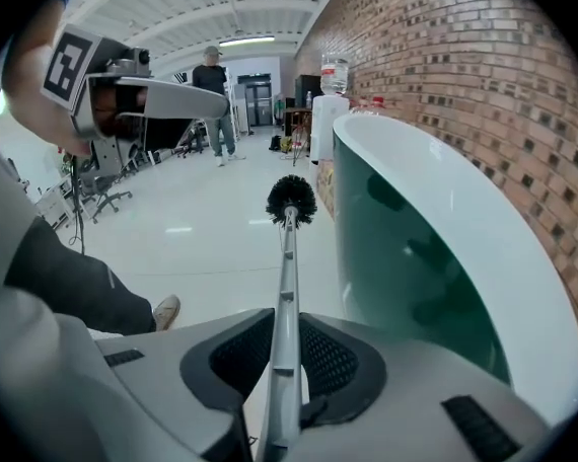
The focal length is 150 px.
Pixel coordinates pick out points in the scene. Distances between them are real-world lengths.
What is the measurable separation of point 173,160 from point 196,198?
104.66 inches

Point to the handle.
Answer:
[285,286]

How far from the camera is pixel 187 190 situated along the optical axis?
4.971ft

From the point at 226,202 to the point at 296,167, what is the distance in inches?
44.08

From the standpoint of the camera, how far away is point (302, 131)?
2185mm

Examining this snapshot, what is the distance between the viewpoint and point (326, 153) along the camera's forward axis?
1467 mm

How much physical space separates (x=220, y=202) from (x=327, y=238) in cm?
97.2

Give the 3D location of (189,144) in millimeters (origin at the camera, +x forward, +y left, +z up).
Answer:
(2920, 2318, 2020)

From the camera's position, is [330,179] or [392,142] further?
[330,179]

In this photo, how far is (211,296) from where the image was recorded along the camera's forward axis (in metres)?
0.65

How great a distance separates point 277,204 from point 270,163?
7.064 feet

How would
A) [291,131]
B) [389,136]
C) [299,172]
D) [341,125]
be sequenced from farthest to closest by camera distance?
[291,131]
[299,172]
[389,136]
[341,125]

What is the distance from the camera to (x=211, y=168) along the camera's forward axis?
6.818 ft

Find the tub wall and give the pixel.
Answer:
[415,255]

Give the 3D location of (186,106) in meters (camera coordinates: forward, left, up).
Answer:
(0.093, 0.086, 0.104)

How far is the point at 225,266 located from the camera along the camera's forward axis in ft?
2.55

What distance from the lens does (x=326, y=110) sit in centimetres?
119.2

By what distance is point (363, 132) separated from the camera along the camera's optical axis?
428 mm

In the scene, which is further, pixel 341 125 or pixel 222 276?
pixel 222 276
